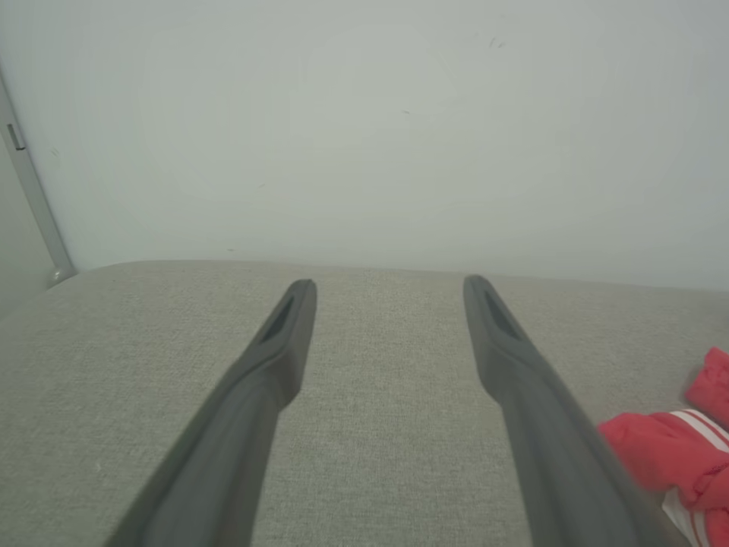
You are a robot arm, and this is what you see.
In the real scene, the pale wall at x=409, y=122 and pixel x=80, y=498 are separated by 48.5cm, point to point.
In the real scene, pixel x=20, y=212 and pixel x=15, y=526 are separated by 53.7cm, point to point.
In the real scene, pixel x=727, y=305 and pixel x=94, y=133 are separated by 84.7cm, point to point.
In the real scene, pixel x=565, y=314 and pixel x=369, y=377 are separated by 20.9cm, point to point.
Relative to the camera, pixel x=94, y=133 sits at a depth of 55.2cm.
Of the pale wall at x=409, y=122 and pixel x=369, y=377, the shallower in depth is pixel x=369, y=377.
